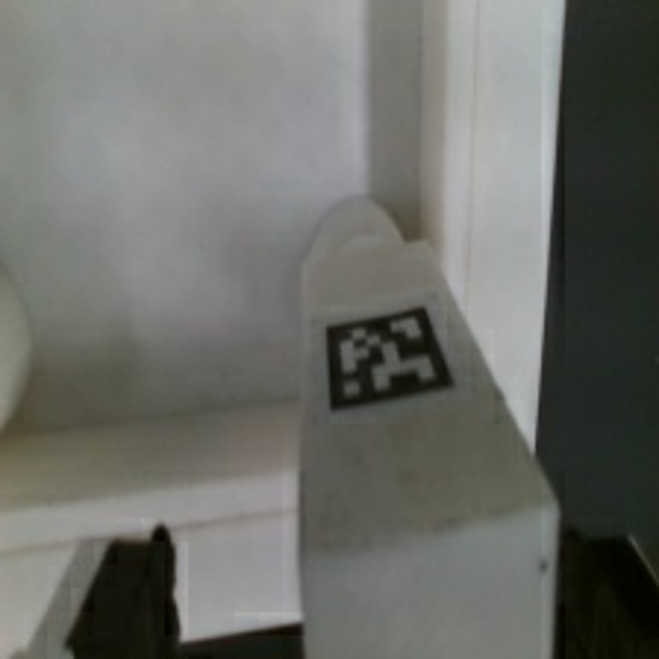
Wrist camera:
- camera-to-spot at (578, 357) distance: 15.7 centimeters
- depth of the spot at (80, 410): 14.5 centimeters
- farthest of the spot at (586, 430) and the spot at (4, 236): the spot at (586, 430)
- the spot at (51, 30) depth value: 12.4 centimeters
- distance camera to the spot at (166, 254): 13.8 centimeters
- measured distance the spot at (586, 430) to the spot at (578, 357): 1.7 centimeters
- measured distance the spot at (77, 127) to the spot at (166, 254): 3.0 centimeters
